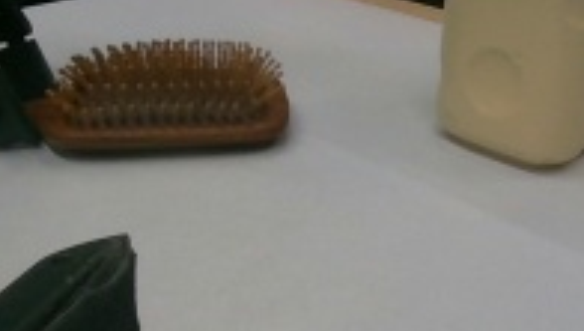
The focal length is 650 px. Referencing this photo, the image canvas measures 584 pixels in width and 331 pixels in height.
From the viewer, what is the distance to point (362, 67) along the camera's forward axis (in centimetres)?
45.9

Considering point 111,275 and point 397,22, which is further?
point 397,22

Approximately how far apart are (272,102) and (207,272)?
0.392 ft

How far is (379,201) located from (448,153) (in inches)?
2.48

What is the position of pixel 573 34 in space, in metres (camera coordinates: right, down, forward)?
(0.124, -0.058, 0.284)

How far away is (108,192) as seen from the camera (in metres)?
0.317

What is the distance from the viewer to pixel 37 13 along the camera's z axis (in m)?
0.588

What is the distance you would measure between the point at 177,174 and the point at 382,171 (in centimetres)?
10.3

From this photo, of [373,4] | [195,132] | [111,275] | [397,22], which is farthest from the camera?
[373,4]

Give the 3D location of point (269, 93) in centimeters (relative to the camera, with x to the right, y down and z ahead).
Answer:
(-1.1, -3.7, 34.9)

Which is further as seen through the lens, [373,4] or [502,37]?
[373,4]

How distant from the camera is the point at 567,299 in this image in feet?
0.772

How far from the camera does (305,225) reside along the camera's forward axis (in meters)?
0.287

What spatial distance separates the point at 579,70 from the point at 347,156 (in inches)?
4.75

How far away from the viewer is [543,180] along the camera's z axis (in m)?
0.314

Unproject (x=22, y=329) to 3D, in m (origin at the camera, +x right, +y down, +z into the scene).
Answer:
(-0.029, 0.018, 0.070)

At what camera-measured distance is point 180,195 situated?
1.026 feet

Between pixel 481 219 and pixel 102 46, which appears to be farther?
pixel 102 46

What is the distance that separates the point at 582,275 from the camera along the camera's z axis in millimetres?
247

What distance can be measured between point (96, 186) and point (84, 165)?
0.024 metres

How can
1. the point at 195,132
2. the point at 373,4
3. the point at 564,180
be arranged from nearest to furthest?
the point at 564,180 < the point at 195,132 < the point at 373,4

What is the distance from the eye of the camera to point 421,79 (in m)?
0.438

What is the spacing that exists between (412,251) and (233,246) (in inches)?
2.95
